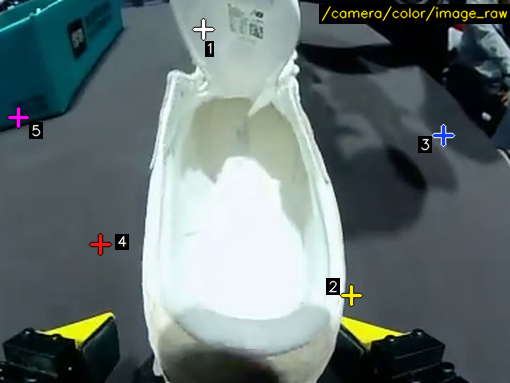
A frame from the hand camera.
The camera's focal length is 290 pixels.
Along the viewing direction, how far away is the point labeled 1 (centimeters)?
14.1

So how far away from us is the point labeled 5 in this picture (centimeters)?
28.2

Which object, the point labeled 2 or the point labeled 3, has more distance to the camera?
point labeled 3

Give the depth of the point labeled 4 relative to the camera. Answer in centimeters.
19.3

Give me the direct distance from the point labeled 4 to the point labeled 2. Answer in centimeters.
18.4

